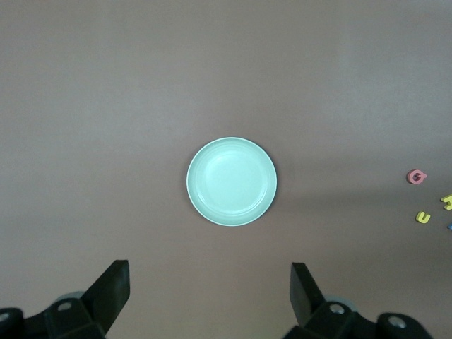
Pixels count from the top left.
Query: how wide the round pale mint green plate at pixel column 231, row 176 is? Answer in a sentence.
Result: I'd put it at 199 millimetres.
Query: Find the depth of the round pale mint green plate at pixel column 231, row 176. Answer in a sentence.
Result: The depth is 627 millimetres.
